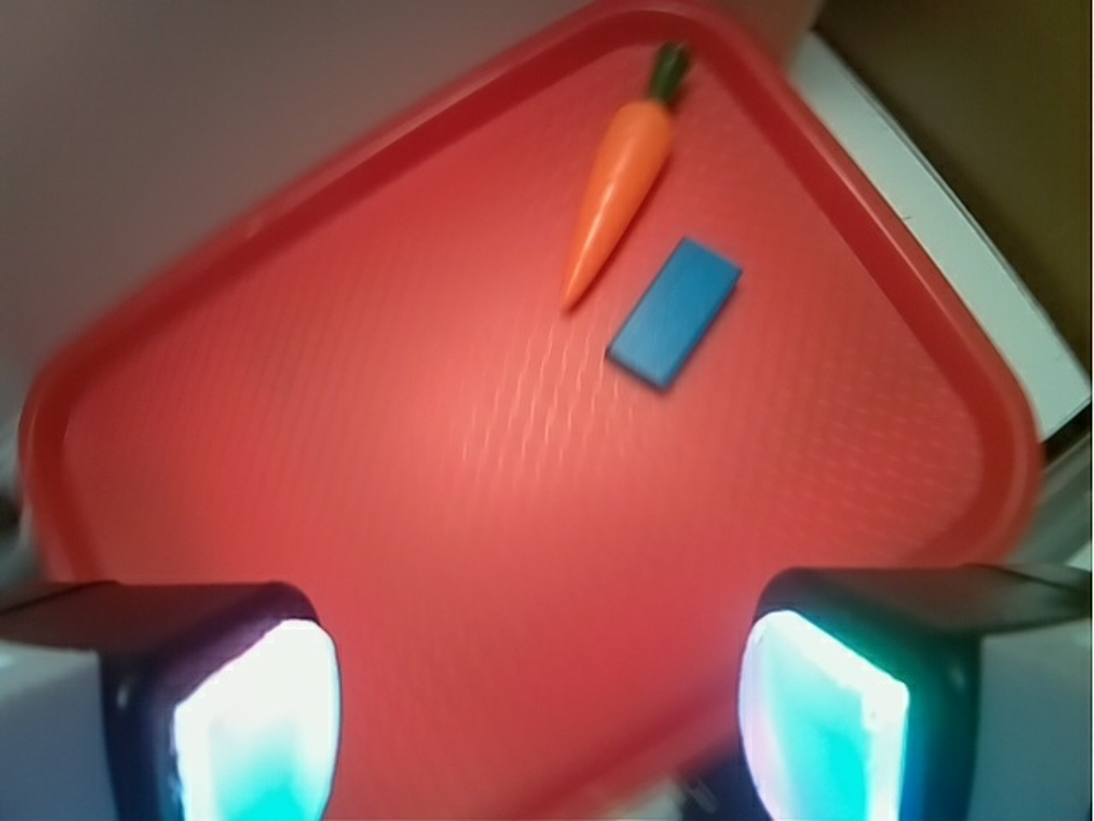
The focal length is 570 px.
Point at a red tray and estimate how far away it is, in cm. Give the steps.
Location: (429, 567)
Edge pixels: (324, 165), (712, 746)
Apparent size = √((712 - 324)² + (746 - 165)²) = 699 px
Real size ≈ 30.9 cm
Distance from the camera = focal length × real size / apparent size = 570 × 30.9 / 699 = 25.2 cm
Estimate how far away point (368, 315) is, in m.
0.265
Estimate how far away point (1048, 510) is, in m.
0.223
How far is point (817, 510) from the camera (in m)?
0.233
